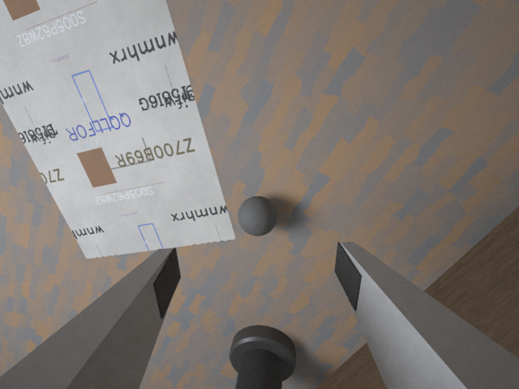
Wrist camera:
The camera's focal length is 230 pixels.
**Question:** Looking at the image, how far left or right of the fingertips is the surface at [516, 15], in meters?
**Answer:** right by 0.192 meters

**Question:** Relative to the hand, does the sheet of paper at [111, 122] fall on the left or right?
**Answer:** left

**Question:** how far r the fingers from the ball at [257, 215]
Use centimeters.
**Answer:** roughly 10.2 centimeters

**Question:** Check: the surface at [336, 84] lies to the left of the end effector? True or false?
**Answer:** false

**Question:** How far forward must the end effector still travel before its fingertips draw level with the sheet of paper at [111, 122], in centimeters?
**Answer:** roughly 16.0 centimeters

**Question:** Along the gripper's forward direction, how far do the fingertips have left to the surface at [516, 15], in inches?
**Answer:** roughly 4.2 inches

